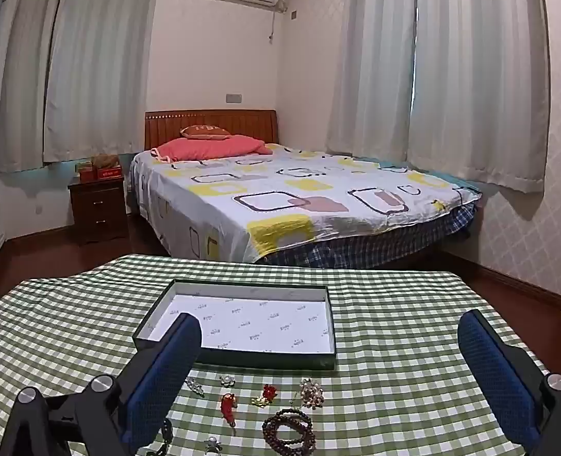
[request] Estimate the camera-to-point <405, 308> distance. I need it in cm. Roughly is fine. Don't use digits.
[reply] sixty centimetres
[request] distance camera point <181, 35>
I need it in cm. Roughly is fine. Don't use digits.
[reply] two hundred forty-four centimetres
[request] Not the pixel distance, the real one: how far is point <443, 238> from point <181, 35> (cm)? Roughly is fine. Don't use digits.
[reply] two hundred seventy-four centimetres
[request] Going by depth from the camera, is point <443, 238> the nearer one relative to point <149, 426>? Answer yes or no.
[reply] no
